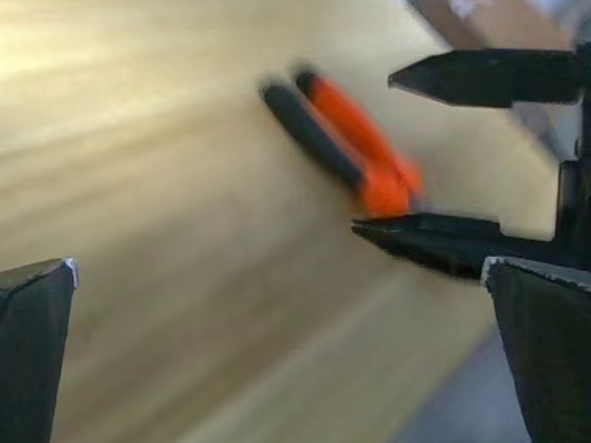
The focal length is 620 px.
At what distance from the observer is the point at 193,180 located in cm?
29.0

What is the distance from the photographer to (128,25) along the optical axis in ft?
1.08

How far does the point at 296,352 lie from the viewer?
0.27 metres

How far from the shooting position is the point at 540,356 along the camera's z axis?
9.4 cm

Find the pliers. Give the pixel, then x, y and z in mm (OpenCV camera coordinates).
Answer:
(341, 138), at (26, -48, 368)

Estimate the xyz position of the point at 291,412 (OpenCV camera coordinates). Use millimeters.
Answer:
(-2, 77, 247)

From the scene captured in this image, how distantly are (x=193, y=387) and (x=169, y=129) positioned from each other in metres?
0.13

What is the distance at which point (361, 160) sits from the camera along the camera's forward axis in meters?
0.36

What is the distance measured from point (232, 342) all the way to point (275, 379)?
0.93 inches

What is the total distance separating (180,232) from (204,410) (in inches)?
3.14

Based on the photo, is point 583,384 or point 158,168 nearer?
point 583,384

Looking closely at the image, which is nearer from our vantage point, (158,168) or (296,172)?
(158,168)

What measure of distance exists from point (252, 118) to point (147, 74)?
61 millimetres

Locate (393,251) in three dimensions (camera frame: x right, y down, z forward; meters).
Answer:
(0.034, 0.011, 0.226)

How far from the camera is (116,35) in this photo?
0.32m

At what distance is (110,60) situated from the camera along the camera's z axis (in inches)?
12.07

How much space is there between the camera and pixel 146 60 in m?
0.32
